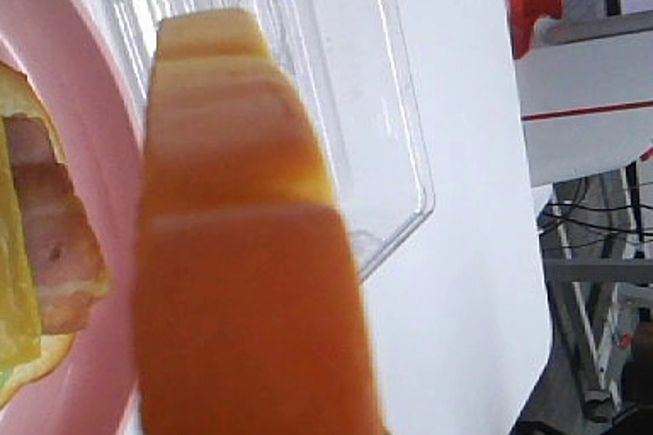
Operator: How long do you think the bacon strip at 62,243 is in centimetres?
Robot: around 6.3 centimetres
Operator: What is the depth value of the bacon strip at 62,243 in centimetres?
Robot: around 24.6 centimetres
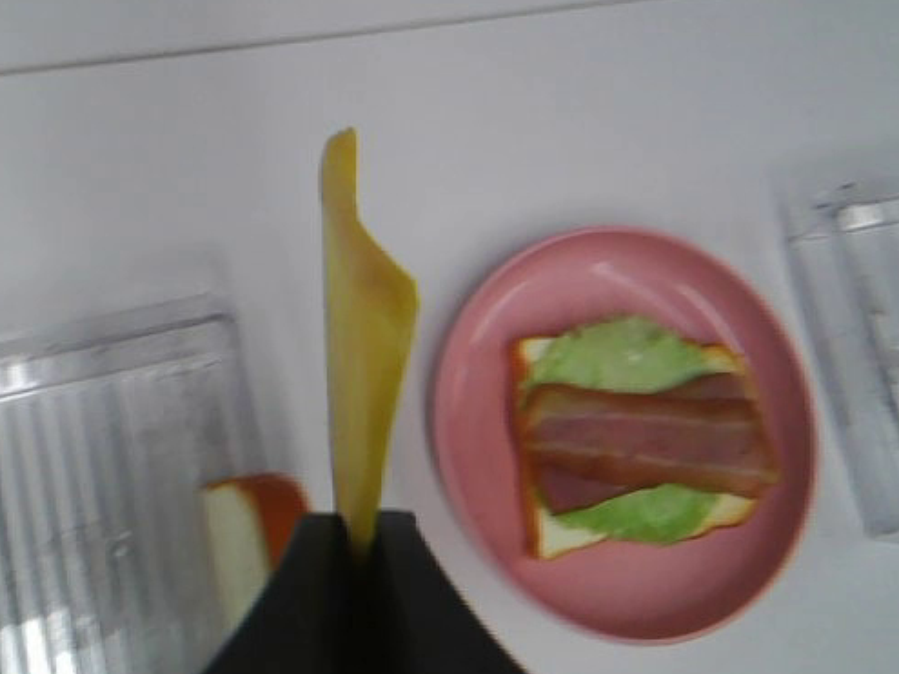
Operator: What is the depth value of the plate in centimetres?
Robot: around 45.8 centimetres
